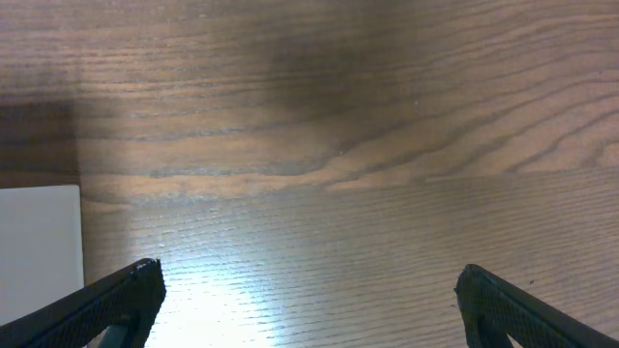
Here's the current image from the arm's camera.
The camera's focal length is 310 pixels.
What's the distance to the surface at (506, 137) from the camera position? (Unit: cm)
24.3 cm
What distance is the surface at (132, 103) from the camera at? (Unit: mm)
219 mm
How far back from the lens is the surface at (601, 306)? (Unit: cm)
24.7 cm
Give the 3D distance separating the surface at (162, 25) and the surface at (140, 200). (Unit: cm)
12.5 cm
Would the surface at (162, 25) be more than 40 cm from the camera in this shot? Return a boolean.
False
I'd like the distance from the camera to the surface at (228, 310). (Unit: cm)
22.3 cm
